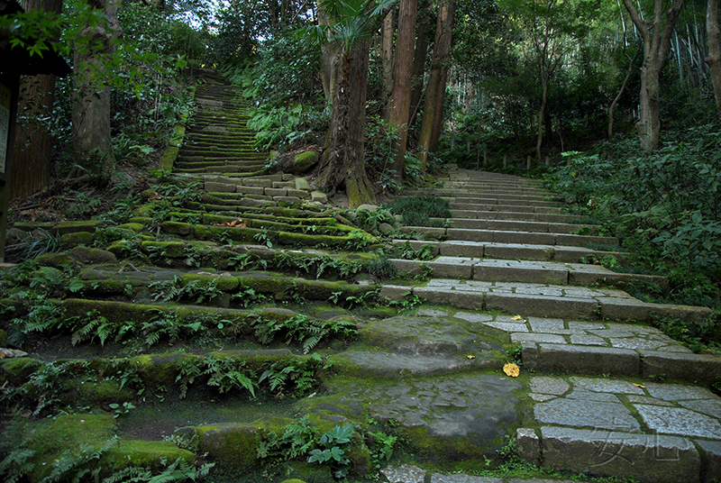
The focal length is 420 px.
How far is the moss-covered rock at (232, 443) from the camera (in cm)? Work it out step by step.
Endpoints: (198, 446), (257, 446)
True size ≈ 32.1 cm
Size in the image = 257 − 198 = 59 px
Distance from the camera = focal length × true size ÷ size in the image = 420 × 32.1 ÷ 59 = 228.5 cm
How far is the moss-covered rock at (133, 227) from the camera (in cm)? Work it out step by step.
Endpoints: (121, 224), (141, 231)
True size ≈ 25.2 cm
Size in the image = √((141 − 121)² + (231 − 224)²) = 21 px
Distance from the camera = focal length × true size ÷ size in the image = 420 × 25.2 ÷ 21 = 504.0 cm
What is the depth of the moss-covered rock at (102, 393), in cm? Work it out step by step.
Endpoints: (78, 392), (133, 392)
True size ≈ 34.2 cm
Size in the image = 133 − 78 = 55 px
Distance from the camera = focal length × true size ÷ size in the image = 420 × 34.2 ÷ 55 = 261.2 cm
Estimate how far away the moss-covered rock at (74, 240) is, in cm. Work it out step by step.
Endpoints: (60, 240), (93, 234)
True size ≈ 36.3 cm
Size in the image = √((93 − 60)² + (240 − 234)²) = 34 px
Distance from the camera = focal length × true size ÷ size in the image = 420 × 36.3 ÷ 34 = 448.4 cm
